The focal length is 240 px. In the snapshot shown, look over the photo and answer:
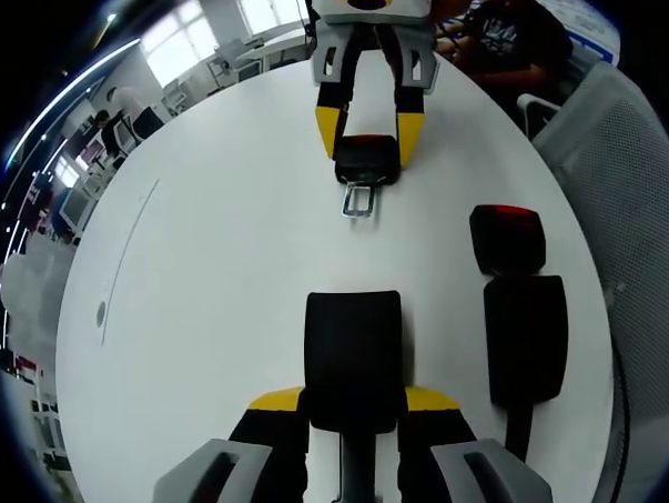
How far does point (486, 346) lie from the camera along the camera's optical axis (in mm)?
116

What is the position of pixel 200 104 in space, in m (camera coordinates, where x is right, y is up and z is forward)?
(-0.389, 0.428, 0.500)

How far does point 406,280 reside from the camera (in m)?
0.15

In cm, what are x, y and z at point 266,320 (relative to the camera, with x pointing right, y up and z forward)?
(-4.8, -4.7, 15.6)

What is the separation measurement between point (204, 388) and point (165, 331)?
0.239ft

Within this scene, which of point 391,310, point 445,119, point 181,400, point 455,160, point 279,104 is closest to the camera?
point 391,310

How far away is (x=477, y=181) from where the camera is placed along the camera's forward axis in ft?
0.58

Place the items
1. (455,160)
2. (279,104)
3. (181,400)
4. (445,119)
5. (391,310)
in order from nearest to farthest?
(391,310), (181,400), (455,160), (445,119), (279,104)

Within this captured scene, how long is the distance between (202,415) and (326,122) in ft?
0.83

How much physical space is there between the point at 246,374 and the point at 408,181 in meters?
0.20

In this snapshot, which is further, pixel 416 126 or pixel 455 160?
pixel 455 160

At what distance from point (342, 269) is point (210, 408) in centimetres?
14.9

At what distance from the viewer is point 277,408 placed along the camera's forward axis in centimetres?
7.7

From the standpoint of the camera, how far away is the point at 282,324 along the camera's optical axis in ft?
0.50

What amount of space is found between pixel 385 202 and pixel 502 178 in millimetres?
119

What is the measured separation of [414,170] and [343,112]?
0.08 meters

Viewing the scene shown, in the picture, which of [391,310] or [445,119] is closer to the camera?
[391,310]

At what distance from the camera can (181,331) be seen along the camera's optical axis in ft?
0.55

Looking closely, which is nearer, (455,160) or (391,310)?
(391,310)

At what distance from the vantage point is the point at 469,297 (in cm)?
13.4

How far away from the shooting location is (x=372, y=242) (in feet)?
0.55

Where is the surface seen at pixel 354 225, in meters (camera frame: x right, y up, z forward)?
(0.015, 0.019, 0.177)

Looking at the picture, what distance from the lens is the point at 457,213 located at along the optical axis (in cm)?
16.4
